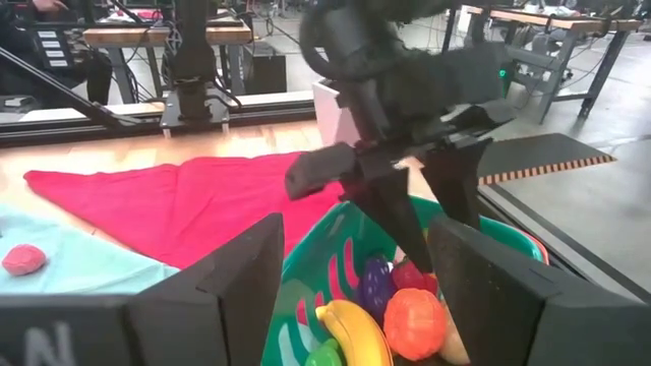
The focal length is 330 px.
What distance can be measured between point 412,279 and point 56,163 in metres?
0.568

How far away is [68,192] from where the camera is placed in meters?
0.445

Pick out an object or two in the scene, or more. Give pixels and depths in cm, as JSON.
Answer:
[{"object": "purple eggplant", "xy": [376, 281], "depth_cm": 30.0}, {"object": "banana", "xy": [350, 330], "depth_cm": 25.7}]

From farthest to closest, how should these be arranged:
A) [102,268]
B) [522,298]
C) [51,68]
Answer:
[51,68] → [102,268] → [522,298]

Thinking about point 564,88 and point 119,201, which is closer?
point 119,201

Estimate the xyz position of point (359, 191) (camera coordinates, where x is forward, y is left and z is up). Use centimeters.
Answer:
(23.4, -2.5, -0.8)

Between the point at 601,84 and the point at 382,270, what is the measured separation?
13.304 ft

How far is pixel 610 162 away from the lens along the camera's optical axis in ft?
8.003

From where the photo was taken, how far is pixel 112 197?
44.2cm

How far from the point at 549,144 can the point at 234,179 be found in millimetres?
2956

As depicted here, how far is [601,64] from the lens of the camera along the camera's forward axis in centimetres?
311.7

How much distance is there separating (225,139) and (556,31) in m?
3.533

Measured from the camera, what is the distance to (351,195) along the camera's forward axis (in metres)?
0.248

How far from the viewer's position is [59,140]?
578mm

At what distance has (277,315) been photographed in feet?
0.722

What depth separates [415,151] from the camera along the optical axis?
0.249m

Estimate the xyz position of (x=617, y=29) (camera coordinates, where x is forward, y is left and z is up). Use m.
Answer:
(2.821, -2.538, 1.299)

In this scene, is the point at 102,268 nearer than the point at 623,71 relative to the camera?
Yes
